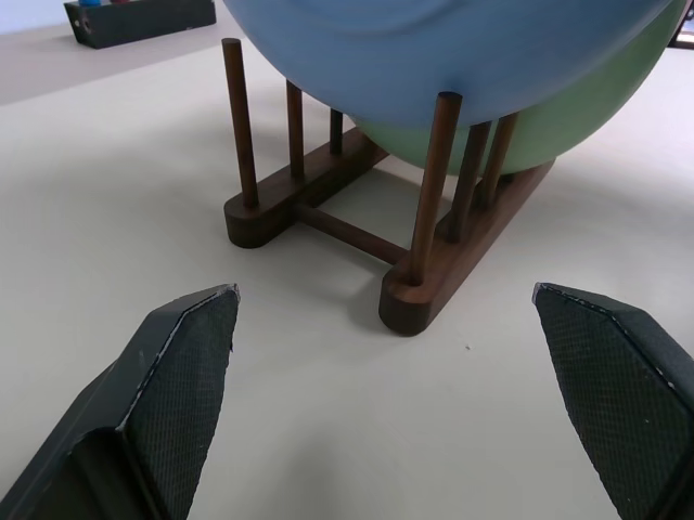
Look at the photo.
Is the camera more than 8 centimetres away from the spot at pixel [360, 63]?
Yes

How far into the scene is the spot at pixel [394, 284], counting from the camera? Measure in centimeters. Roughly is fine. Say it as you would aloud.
Seventeen centimetres

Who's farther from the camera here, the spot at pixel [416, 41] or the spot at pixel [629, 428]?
The spot at pixel [416, 41]

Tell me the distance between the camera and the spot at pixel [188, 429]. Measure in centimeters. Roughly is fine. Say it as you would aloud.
Seven centimetres

